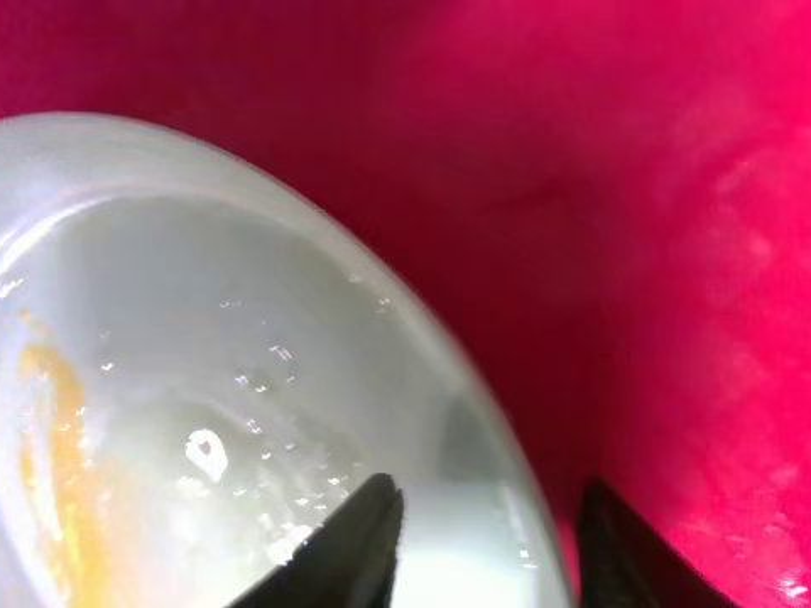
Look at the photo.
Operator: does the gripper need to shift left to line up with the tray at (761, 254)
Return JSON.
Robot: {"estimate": false}
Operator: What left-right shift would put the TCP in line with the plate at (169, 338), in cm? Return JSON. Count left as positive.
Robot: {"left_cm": 6.5}
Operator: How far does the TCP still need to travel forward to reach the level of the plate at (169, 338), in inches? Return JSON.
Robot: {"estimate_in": 1.1}
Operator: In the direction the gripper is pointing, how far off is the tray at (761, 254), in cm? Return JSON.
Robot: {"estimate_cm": 0.5}
